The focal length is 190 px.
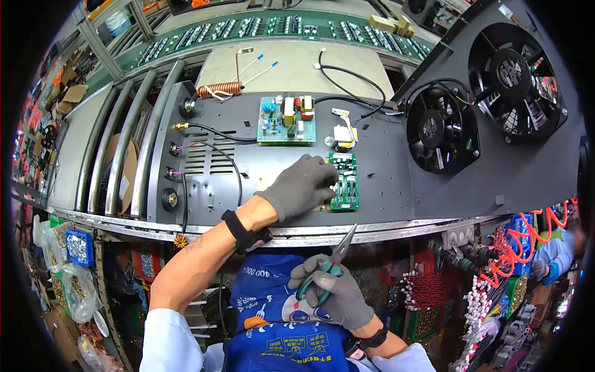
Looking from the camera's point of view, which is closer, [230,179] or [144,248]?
[230,179]

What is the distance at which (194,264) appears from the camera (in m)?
0.226

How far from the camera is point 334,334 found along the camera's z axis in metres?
0.265

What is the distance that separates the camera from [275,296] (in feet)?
1.286

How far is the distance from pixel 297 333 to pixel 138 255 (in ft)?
2.676

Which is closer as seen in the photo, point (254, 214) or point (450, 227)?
point (254, 214)

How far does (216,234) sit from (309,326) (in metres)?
0.245

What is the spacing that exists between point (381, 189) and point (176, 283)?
42.9 cm

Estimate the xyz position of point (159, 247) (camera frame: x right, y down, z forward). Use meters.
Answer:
(-0.636, 0.257, 0.639)

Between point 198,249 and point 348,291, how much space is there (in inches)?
8.97

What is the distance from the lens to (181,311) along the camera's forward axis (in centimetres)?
21.4

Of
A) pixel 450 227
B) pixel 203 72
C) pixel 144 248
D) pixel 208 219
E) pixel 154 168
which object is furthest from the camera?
pixel 144 248

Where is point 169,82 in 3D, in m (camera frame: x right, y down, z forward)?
(-0.455, -0.368, 0.456)

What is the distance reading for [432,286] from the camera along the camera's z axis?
59.0cm

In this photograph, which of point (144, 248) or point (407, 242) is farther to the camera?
point (407, 242)

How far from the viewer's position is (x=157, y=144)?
29.7cm

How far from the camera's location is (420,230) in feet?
1.281

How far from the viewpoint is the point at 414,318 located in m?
0.659

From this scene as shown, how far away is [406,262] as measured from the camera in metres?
0.903

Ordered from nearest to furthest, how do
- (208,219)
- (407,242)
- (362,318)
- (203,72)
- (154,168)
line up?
(362,318) < (154,168) < (208,219) < (203,72) < (407,242)

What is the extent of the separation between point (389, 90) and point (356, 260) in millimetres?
963

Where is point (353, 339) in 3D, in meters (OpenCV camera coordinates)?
(0.094, 0.280, 0.266)

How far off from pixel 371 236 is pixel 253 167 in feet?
0.946
